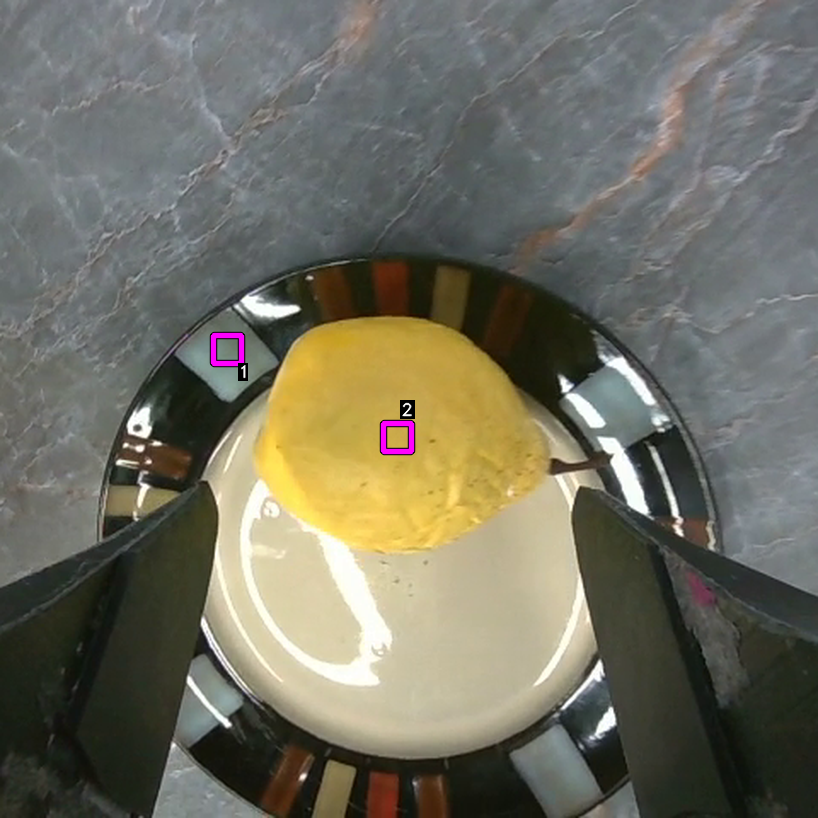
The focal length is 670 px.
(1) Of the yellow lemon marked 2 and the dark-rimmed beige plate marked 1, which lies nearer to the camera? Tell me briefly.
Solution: The yellow lemon is in front.
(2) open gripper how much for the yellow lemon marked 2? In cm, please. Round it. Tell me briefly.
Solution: I'd estimate 7 cm.
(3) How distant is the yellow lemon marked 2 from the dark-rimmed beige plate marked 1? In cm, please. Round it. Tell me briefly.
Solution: That's roughly 9 cm.
